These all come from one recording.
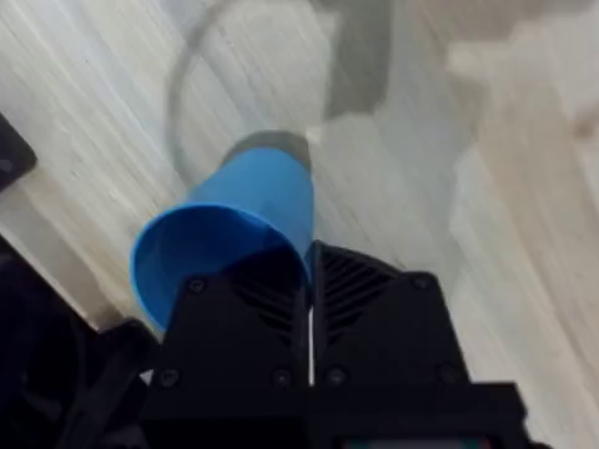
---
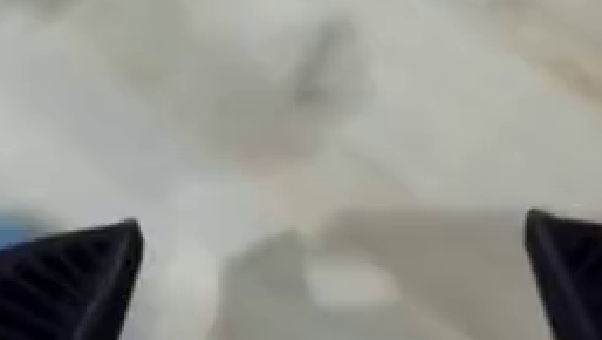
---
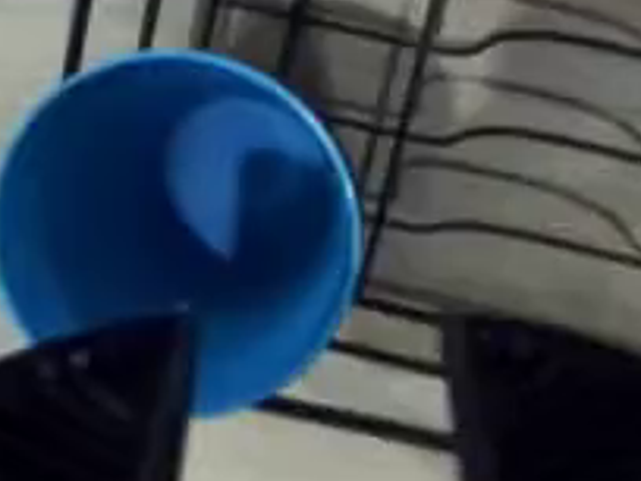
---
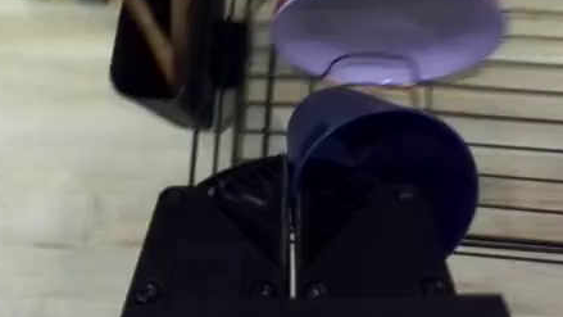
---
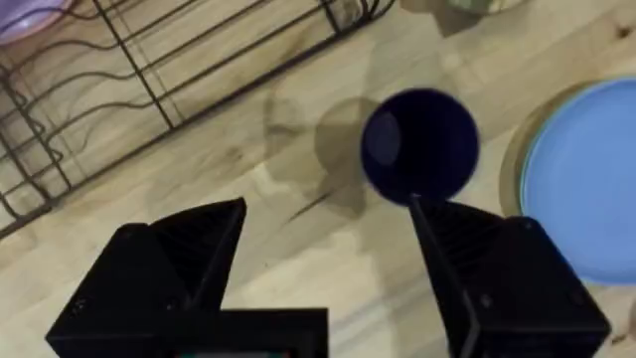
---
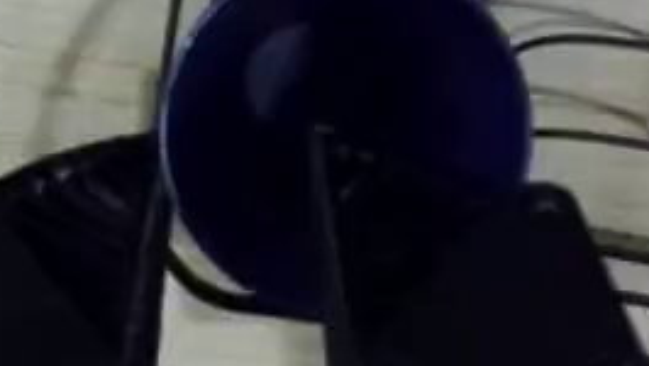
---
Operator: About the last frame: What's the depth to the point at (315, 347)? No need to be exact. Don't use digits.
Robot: thirteen inches
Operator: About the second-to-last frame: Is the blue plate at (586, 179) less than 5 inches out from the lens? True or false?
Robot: false
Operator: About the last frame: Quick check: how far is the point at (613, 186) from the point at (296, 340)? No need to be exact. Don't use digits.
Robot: five inches
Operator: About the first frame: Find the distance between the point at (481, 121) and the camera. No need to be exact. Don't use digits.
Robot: ten inches
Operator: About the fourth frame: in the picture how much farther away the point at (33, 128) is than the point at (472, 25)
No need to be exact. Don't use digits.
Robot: four inches
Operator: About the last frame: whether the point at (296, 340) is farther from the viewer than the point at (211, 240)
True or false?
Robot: true
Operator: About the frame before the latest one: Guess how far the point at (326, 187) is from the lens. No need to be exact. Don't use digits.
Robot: thirteen inches
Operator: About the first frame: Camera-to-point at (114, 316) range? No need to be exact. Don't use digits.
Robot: fourteen inches
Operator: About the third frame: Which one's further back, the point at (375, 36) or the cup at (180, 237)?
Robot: the point at (375, 36)
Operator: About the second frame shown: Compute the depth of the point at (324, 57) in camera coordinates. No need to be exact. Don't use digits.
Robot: eighteen inches
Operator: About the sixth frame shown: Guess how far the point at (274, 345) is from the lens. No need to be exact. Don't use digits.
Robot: thirteen inches
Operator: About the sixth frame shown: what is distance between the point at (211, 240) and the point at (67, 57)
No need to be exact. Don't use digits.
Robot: five inches
